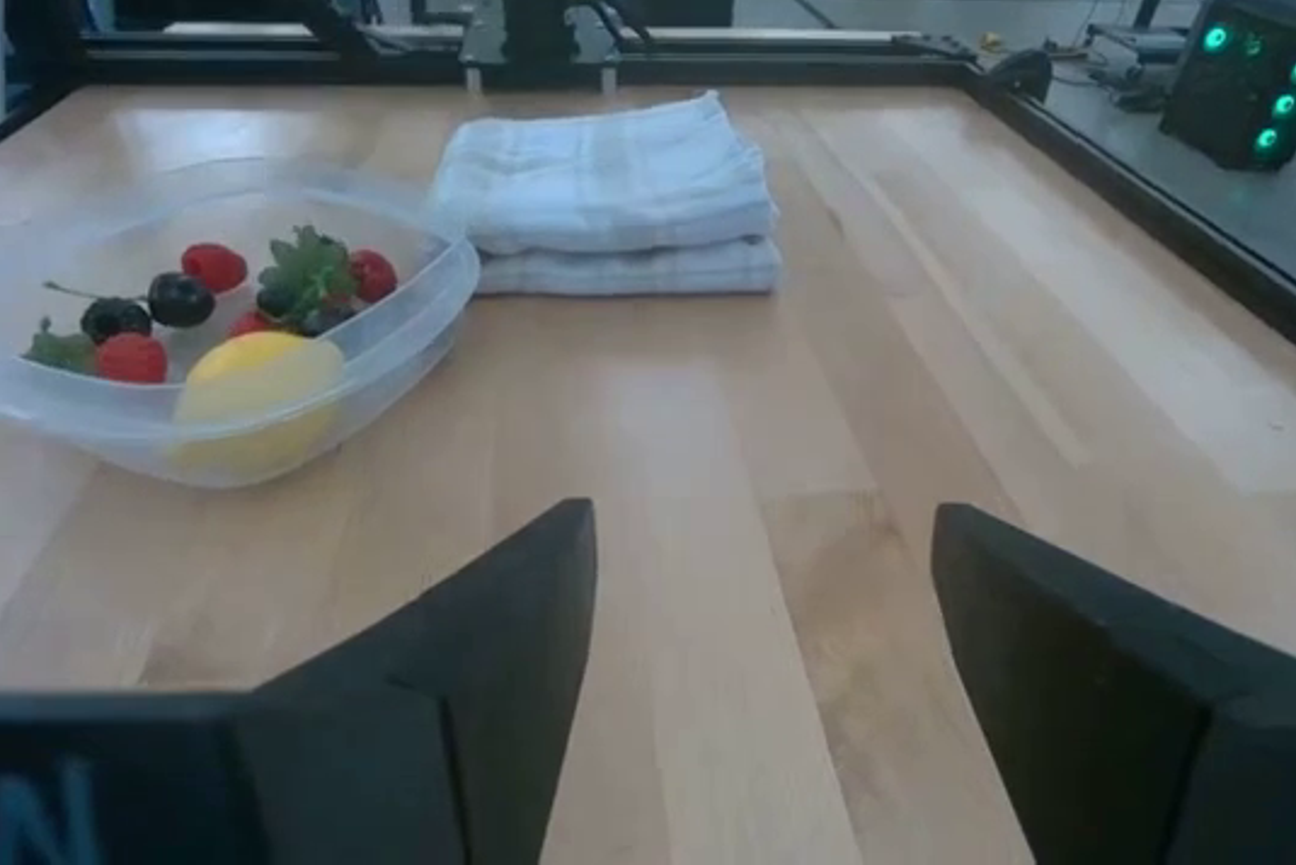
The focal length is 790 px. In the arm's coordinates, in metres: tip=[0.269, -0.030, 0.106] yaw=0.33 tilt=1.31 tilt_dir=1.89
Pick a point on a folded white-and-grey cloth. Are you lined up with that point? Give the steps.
Folded white-and-grey cloth: at (614, 192)
Spot straight below the gripper: below the picture
Offset right in the picture ≈ -0.045 m
Offset up in the picture ≈ 0.297 m
Picture right, in the arm's axes = (cos(yaw), sin(yaw)) = (cos(0.33), sin(0.33)) = (0.946, 0.324)
Picture up, in the arm's axes = (-sin(yaw), cos(yaw)) = (-0.324, 0.946)
Move = offset right * picture right + offset up * picture up = -0.045 * (0.946, 0.324) + 0.297 * (-0.324, 0.946) = (-0.139, 0.266) m
Target = tip + move = (0.269, -0.030) + (-0.139, 0.266) = (0.130, 0.236) m
Distance to move = sqrt((-0.139)^2 + 0.266^2) = 0.300 m
Lined up (within 0.02 m)? 0.300 >= 0.02, so no
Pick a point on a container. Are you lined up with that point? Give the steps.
Container: at (192, 321)
Spot straight below the gripper: below the picture
Offset right in the picture ≈ -0.218 m
Offset up in the picture ≈ 0.217 m
Picture right, in the arm's axes = (cos(yaw), sin(yaw)) = (cos(0.33), sin(0.33)) = (0.946, 0.324)
Picture up, in the arm's axes = (-sin(yaw), cos(yaw)) = (-0.324, 0.946)
Move = offset right * picture right + offset up * picture up = -0.218 * (0.946, 0.324) + 0.217 * (-0.324, 0.946) = (-0.277, 0.135) m
Target = tip + move = (0.269, -0.030) + (-0.277, 0.135) = (-0.008, 0.105) m
Distance to move = sqrt((-0.277)^2 + 0.135^2) = 0.308 m
Lined up (within 0.02 m)? 0.308 >= 0.02, so no
